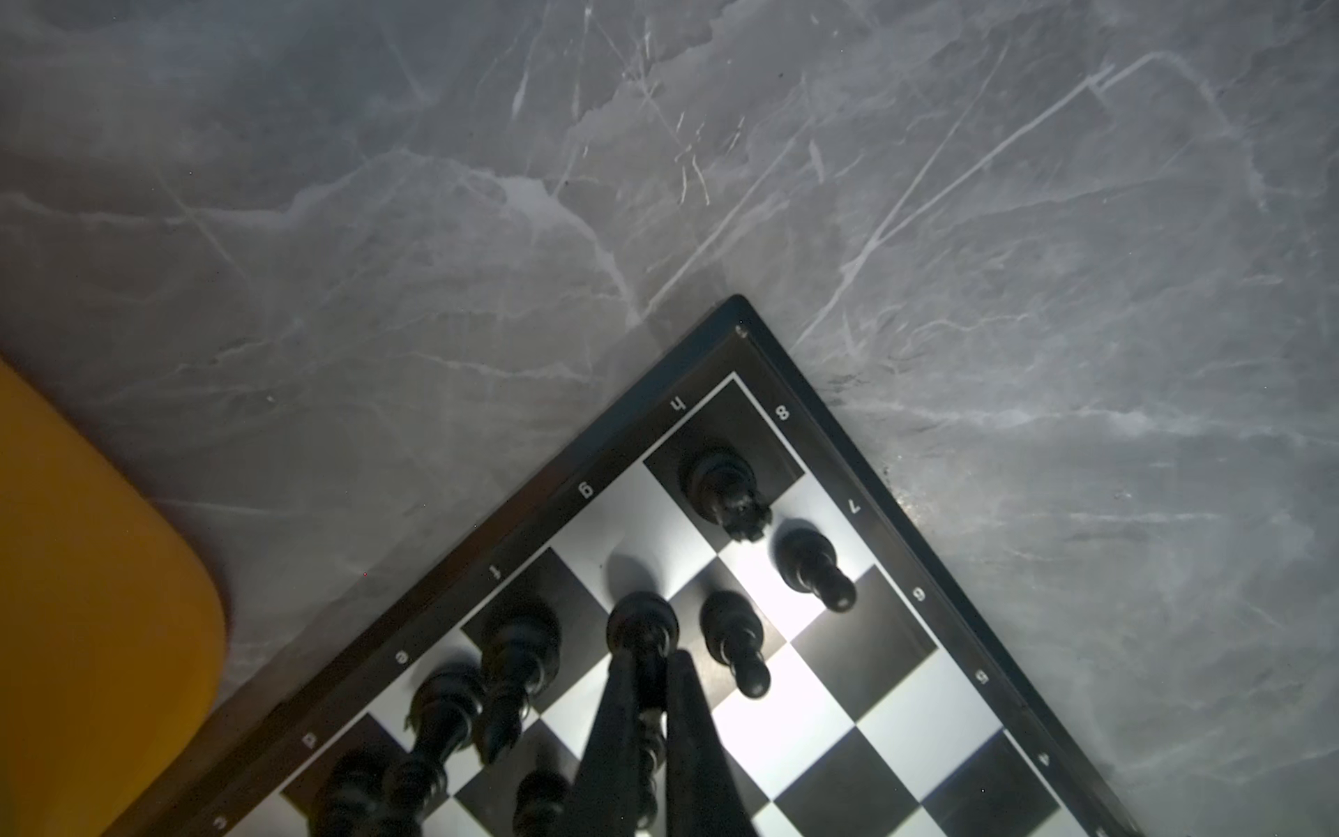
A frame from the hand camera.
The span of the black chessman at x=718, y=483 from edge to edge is 1.7 cm.
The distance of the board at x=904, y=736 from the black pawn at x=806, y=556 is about 6.5 cm.
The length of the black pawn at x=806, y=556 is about 2.2 cm.
